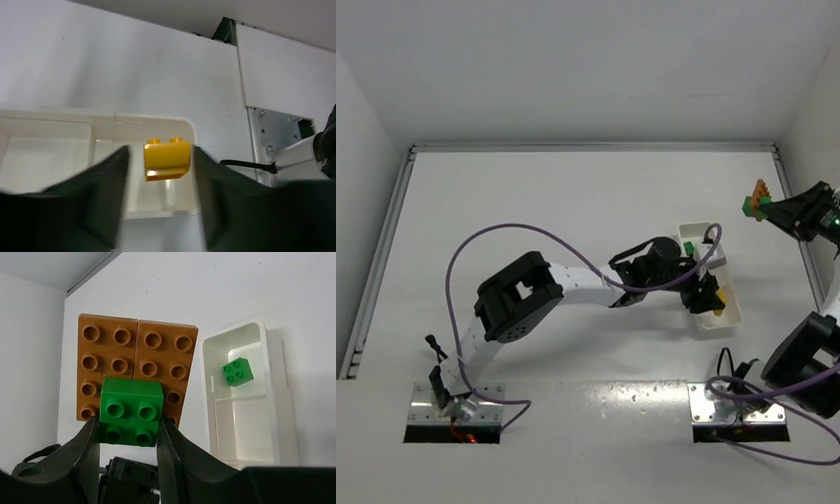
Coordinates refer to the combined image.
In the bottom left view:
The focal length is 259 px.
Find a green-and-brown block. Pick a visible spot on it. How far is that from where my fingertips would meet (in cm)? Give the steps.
Where the fingertips would meet: pixel (129, 421), depth ≈ 14.9 cm
Green-and-brown block: pixel (131, 410), depth ≈ 13.0 cm
Forward = object depth - fingertip depth = 13.0 - 14.9 = -1.9 cm
Right of the fingertips ≈ 0.1 cm
Down from the fingertips ≈ -0.8 cm
Straight-line distance = √(forward² + right² + down²) = √((-1.9)² + 0.1² + (-0.8)²) = 2.1 cm
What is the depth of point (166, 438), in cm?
10.3
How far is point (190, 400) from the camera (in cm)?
46.2
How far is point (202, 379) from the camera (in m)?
0.373
